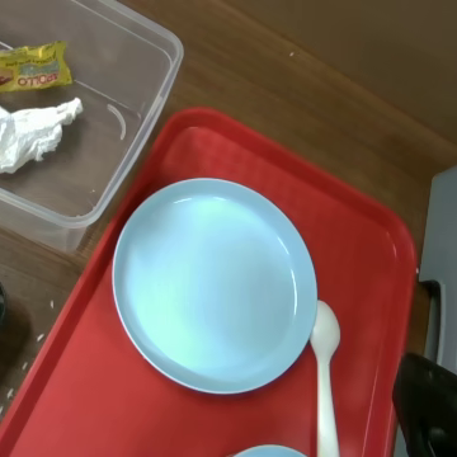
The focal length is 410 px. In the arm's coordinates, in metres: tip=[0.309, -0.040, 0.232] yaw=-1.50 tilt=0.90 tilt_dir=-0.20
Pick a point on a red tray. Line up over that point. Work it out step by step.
Red tray: pixel (98, 406)
Where the gripper would land: (91, 392)
Gap right in the picture ~ 0.006 m
Gap up in the picture ~ -0.009 m
Picture right, in the arm's axes = (cos(yaw), sin(yaw)) = (cos(-1.50), sin(-1.50)) = (0.071, -0.997)
Picture up, in the arm's axes = (-sin(yaw), cos(yaw)) = (0.997, 0.071)
Move = gap right * picture right + gap up * picture up = 0.006 * (0.071, -0.997) + (-0.009) * (0.997, 0.071) = (-0.009, -0.007) m
New position = tip + move = (0.309, -0.040) + (-0.009, -0.007) = (0.300, -0.047) m
Length of the move = sqrt((-0.009)**2 + (-0.007)**2) = 0.011 m
Lined up before moving (within 0.02 m)? 0.011 < 0.02, so yes
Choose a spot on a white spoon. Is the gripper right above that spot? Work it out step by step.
White spoon: pixel (326, 324)
Where the gripper would land: (91, 392)
Gap right in the picture ~ 0.205 m
Gap up in the picture ~ 0.063 m
Picture right, in the arm's axes = (cos(yaw), sin(yaw)) = (cos(-1.50), sin(-1.50)) = (0.071, -0.997)
Picture up, in the arm's axes = (-sin(yaw), cos(yaw)) = (0.997, 0.071)
Move = gap right * picture right + gap up * picture up = 0.205 * (0.071, -0.997) + 0.063 * (0.997, 0.071) = (0.077, -0.200) m
New position = tip + move = (0.309, -0.040) + (0.077, -0.200) = (0.386, -0.240) m
Length of the move = sqrt(0.077**2 + (-0.200)**2) = 0.214 m
Lined up (within 0.02 m)? 0.214 >= 0.02, so no
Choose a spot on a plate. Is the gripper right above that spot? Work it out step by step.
Plate: pixel (216, 279)
Where the gripper would land: (91, 392)
Gap right in the picture ~ 0.099 m
Gap up in the picture ~ 0.096 m
Picture right, in the arm's axes = (cos(yaw), sin(yaw)) = (cos(-1.50), sin(-1.50)) = (0.071, -0.997)
Picture up, in the arm's axes = (-sin(yaw), cos(yaw)) = (0.997, 0.071)
Move = gap right * picture right + gap up * picture up = 0.099 * (0.071, -0.997) + 0.096 * (0.997, 0.071) = (0.103, -0.092) m
New position = tip + move = (0.309, -0.040) + (0.103, -0.092) = (0.412, -0.132) m
Length of the move = sqrt(0.103**2 + (-0.092)**2) = 0.138 m
Lined up (within 0.02 m)? 0.138 >= 0.02, so no
